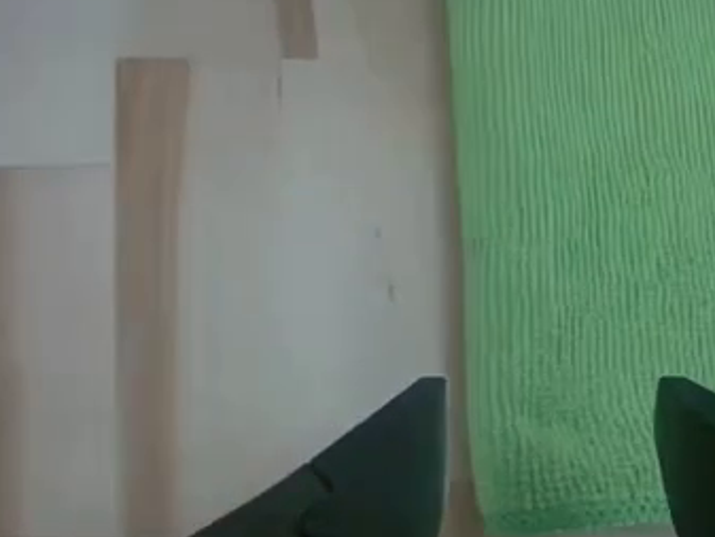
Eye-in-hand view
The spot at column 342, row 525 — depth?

6.1 cm

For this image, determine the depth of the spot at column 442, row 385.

9.8 cm

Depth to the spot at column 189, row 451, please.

13.3 cm

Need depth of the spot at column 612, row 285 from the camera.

15.0 cm

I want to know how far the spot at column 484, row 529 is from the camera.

13.0 cm

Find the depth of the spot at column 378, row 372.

14.1 cm

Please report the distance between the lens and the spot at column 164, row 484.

13.1 cm

